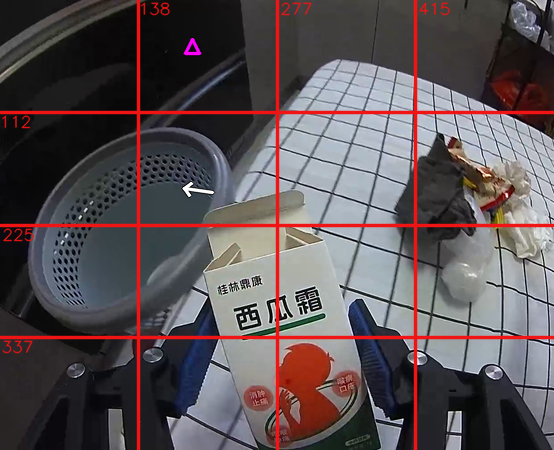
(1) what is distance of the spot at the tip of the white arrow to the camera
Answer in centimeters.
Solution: ~39.1 centimetres.
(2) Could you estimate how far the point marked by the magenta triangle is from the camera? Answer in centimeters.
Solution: ~53.4 centimetres.
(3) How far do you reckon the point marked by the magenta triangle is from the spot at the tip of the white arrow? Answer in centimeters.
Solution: ~40.2 centimetres.
